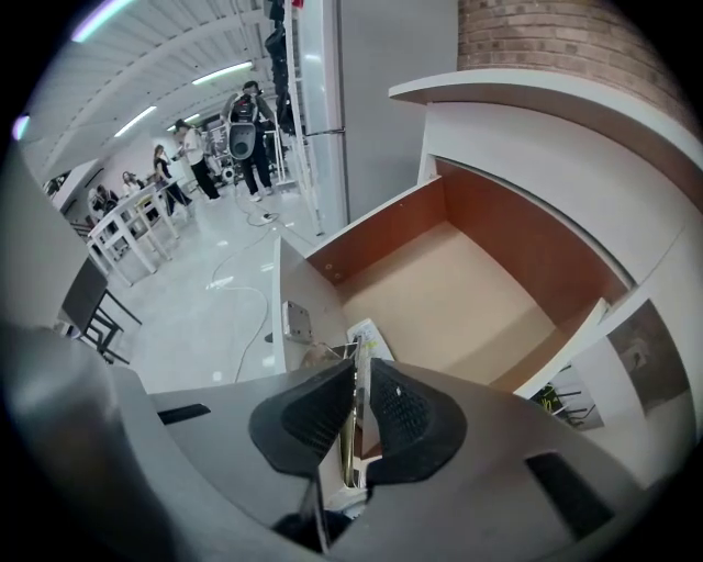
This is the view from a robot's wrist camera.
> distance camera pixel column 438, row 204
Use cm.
26.9 cm from the camera.
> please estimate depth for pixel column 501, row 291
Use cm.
Maybe 19.7 cm.
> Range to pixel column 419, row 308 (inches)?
About 9.5 in from the camera.
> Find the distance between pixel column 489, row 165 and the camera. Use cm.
Approximately 13.3 cm.
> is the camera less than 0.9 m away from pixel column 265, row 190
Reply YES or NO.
NO
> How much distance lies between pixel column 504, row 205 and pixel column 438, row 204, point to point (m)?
About 0.127 m.
